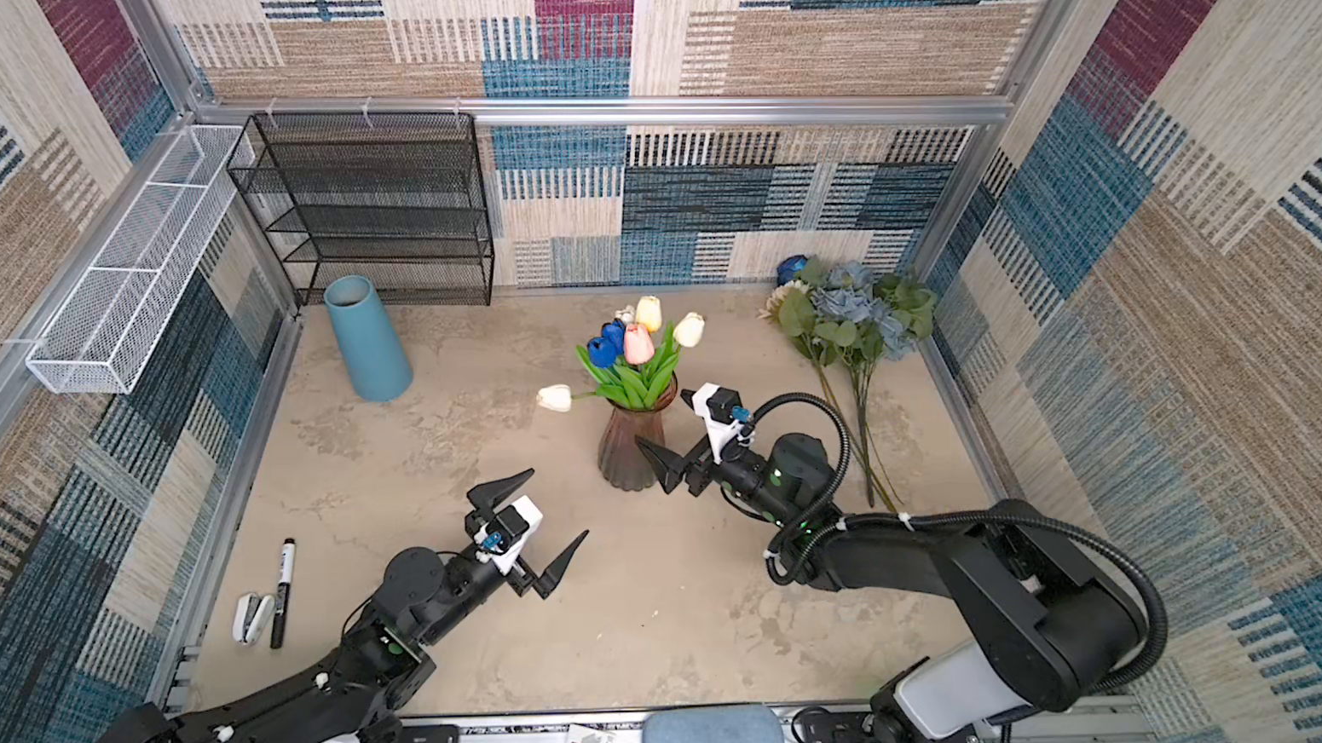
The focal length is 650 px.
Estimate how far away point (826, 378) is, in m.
1.102
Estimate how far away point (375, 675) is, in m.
0.600
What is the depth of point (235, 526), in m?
0.951
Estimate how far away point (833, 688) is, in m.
0.805
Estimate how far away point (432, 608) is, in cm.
61.7
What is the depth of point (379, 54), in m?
0.914
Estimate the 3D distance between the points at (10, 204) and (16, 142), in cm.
6.6
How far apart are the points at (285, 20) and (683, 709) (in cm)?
102.2
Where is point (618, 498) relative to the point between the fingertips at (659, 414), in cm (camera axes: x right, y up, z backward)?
-4.7, -13.6, -11.1
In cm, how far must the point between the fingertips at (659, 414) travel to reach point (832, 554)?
27.3
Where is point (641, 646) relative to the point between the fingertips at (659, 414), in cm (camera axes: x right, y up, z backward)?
-2.4, -30.1, 0.7
